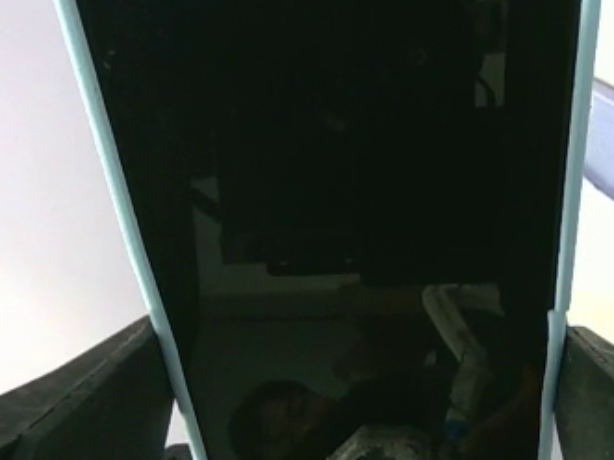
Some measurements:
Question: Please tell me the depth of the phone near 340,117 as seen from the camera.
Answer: 11.1 centimetres

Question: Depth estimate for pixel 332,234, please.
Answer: 12.1 centimetres

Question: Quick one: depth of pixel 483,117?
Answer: 10.9 centimetres

